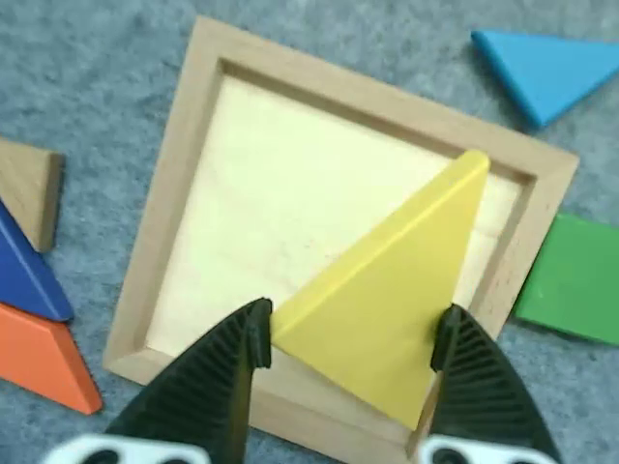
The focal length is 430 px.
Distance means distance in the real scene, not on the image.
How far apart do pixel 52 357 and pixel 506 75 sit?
17.1 centimetres

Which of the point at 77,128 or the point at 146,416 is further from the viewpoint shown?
the point at 77,128

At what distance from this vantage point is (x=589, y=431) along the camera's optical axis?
147mm

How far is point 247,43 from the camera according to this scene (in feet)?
0.422

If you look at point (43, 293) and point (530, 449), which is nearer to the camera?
point (530, 449)

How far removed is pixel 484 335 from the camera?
10.4 centimetres

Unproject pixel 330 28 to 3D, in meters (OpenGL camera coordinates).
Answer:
(0.003, 0.063, -0.134)

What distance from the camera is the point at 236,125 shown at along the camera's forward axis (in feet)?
0.455

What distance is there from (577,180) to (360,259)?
78 mm

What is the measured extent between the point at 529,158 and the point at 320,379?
97 millimetres

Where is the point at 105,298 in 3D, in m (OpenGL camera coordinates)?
(-0.076, -0.023, -0.156)

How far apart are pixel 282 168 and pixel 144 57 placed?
0.057 meters

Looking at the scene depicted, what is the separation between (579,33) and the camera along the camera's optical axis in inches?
5.07

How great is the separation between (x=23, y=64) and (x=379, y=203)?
0.126m

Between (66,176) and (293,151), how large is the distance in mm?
79

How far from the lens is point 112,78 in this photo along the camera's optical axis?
14.3 centimetres

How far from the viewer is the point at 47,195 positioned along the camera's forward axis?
14.4 centimetres

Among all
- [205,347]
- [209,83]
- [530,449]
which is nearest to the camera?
[530,449]

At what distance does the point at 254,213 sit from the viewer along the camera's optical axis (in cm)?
14.3

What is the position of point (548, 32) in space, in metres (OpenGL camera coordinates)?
(0.068, 0.059, -0.130)

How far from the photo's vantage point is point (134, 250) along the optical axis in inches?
5.64

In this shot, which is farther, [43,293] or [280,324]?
[43,293]

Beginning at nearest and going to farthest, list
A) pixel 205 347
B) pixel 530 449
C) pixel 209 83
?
pixel 530 449 < pixel 205 347 < pixel 209 83
